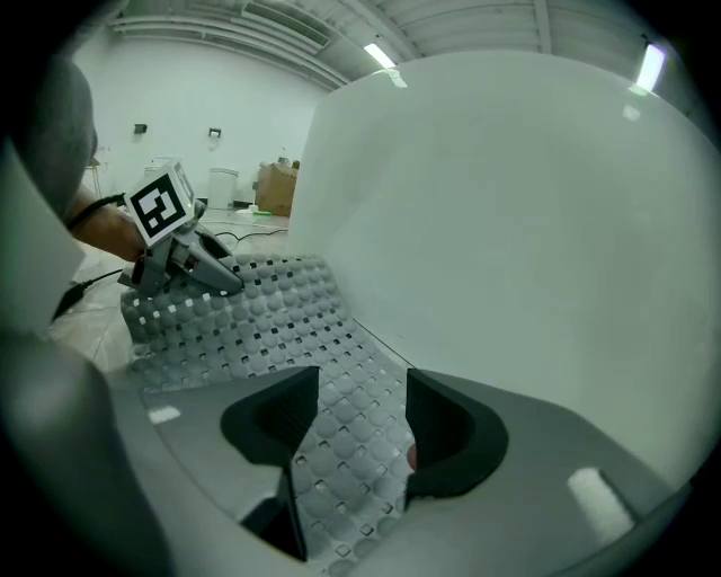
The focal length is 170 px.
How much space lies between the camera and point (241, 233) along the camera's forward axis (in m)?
0.726

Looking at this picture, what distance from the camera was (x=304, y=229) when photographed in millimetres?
451

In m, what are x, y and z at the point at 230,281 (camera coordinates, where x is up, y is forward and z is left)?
(0.008, 0.190, 0.175)

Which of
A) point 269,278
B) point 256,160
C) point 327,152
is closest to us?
point 269,278

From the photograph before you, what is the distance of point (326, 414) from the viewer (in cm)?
16.3

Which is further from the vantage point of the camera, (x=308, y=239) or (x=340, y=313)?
(x=308, y=239)

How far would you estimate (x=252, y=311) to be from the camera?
209mm

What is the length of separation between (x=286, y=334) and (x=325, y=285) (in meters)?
0.114

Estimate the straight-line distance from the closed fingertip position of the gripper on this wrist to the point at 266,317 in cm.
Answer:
17.1

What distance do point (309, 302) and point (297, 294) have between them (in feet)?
0.074

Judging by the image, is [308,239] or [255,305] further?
[308,239]

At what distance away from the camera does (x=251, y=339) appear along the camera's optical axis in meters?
0.193

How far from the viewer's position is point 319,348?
9.28 inches

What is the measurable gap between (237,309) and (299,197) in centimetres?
39.5

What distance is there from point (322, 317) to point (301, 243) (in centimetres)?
28.9

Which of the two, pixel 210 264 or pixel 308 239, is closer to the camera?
pixel 210 264

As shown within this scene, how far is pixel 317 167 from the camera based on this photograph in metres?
0.382

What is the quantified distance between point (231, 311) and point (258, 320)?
39 mm

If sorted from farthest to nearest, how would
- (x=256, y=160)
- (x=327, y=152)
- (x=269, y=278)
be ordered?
(x=256, y=160) → (x=327, y=152) → (x=269, y=278)

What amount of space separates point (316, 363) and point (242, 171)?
2.801m

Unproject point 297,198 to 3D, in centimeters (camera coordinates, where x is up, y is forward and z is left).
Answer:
(26.6, 46.0, 19.8)

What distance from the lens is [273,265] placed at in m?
0.250

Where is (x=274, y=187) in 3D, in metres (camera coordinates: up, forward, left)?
(1.152, 1.669, 1.031)

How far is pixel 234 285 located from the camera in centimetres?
19.7

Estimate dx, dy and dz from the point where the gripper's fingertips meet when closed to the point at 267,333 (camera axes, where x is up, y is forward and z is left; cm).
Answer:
(-0.9, 10.3, 12.4)
